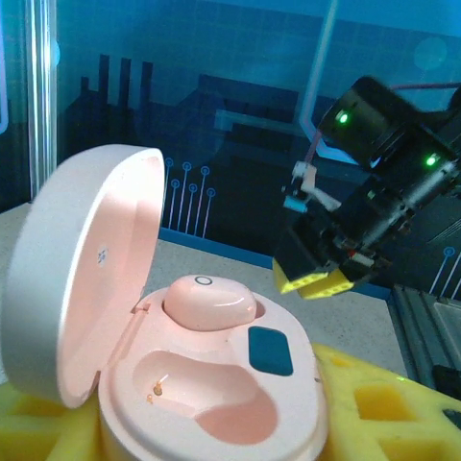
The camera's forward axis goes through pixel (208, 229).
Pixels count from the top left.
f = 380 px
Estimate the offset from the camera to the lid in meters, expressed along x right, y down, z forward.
-0.024, 0.010, 0.055
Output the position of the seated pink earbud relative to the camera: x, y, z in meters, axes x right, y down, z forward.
-0.001, 0.018, 0.091
